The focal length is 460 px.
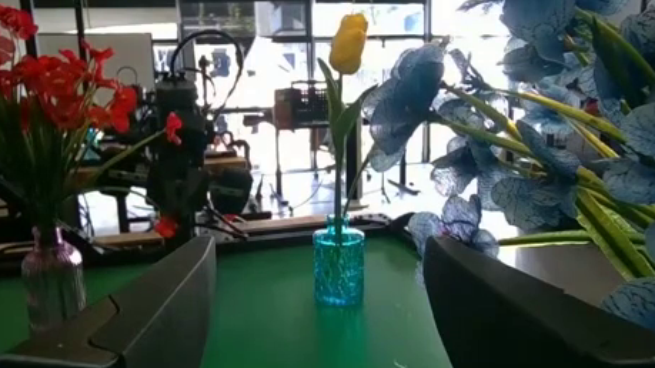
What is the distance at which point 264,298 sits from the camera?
58.3 cm

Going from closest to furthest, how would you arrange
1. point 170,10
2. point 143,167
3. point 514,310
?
point 514,310 < point 143,167 < point 170,10

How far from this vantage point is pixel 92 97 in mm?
438

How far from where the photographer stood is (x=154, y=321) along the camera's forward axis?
0.06 meters

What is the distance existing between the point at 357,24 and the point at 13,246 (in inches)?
26.07

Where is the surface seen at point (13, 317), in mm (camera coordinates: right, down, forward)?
(-388, 165, 536)

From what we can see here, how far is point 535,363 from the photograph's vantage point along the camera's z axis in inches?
2.84

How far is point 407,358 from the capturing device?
1.479 ft

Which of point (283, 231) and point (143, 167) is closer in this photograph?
point (143, 167)

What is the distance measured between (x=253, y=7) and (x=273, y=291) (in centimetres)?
438.9

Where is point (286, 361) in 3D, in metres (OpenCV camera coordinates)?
(-0.041, 0.171, 0.443)

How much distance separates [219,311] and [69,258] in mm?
181

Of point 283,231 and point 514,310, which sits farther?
point 283,231

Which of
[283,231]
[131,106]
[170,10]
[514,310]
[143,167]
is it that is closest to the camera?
[514,310]

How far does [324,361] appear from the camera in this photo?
44.4 centimetres

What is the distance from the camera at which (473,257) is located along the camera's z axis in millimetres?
95

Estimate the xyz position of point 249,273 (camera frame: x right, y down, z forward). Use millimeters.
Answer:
(-116, 130, 669)

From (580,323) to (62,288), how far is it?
530mm

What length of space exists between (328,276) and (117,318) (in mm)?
516

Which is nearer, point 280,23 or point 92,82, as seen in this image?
point 92,82

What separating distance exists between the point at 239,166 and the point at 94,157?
18.0cm

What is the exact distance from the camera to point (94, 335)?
59 mm

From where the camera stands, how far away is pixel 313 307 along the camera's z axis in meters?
0.56
